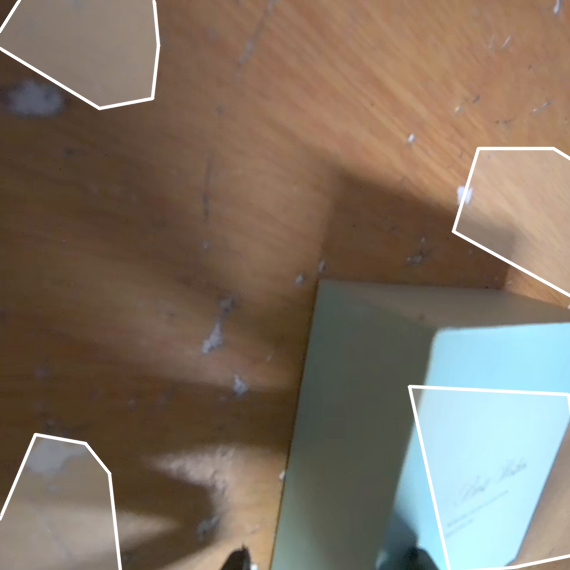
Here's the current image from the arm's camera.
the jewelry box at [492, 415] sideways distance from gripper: 0.042 metres to the right.
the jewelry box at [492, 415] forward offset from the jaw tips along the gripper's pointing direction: 0.013 metres.
